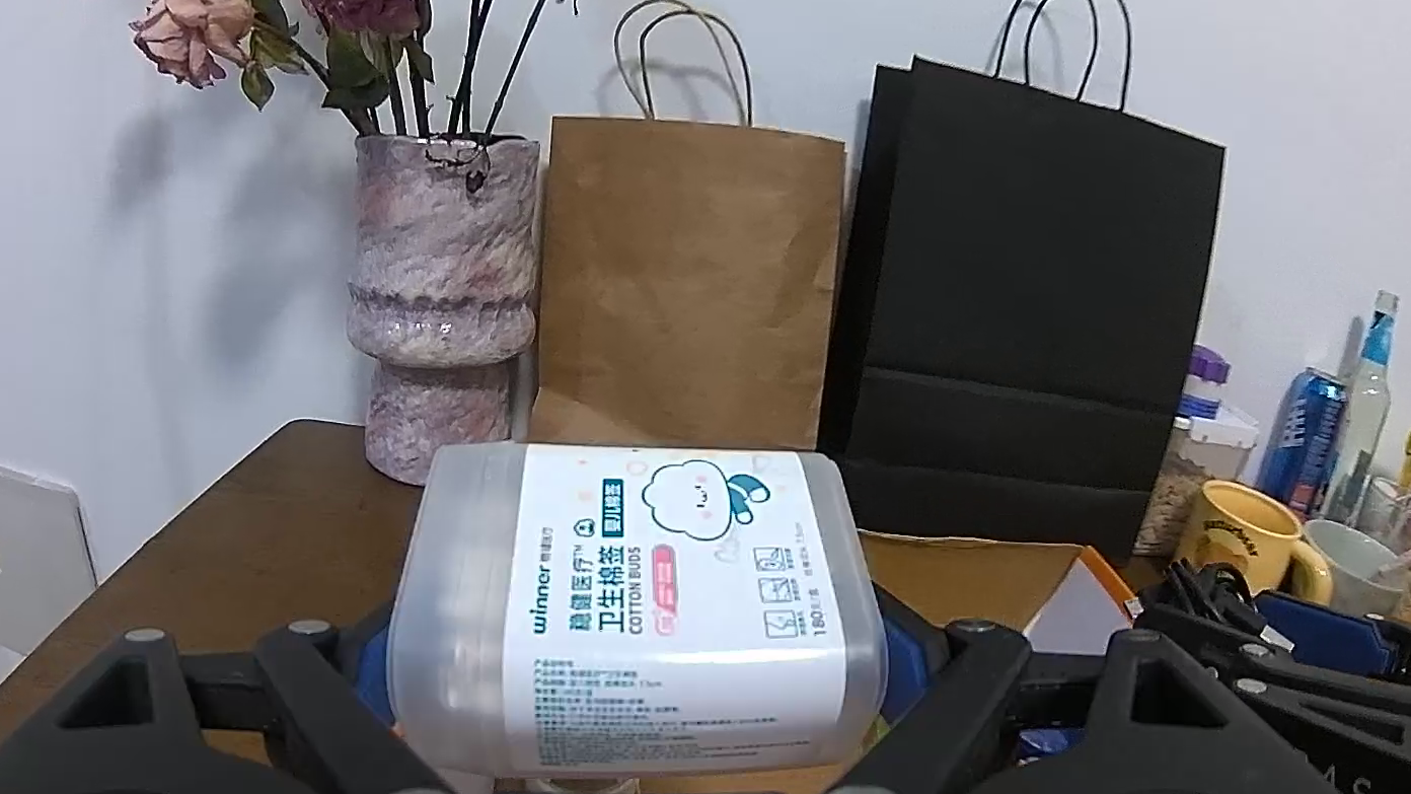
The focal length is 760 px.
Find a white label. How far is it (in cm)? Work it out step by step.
Position in the image: (674, 619)
Edge pixels: (508, 610), (838, 610)
Size in the image = 838 - 508 = 330 px
True size: about 5.3 cm
Depth = focal length * true size / size in the image = 760 * 5.3 / 330 = 12.2 cm
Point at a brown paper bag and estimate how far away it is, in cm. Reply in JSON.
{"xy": [685, 238], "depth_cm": 49.7}
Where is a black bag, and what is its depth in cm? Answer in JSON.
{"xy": [1029, 253], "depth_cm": 43.3}
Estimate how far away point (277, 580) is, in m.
0.388
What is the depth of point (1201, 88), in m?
0.473
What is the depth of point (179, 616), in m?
0.340
